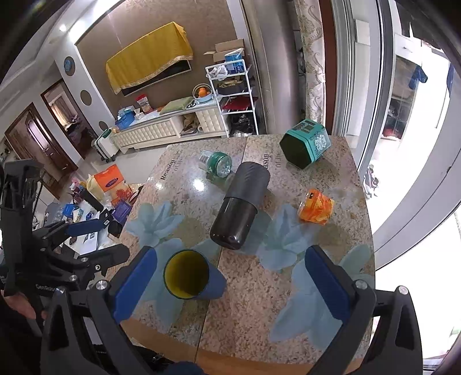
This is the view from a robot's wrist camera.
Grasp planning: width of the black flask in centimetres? around 7.0 centimetres
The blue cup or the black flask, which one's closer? the blue cup
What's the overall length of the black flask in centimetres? around 18.2 centimetres
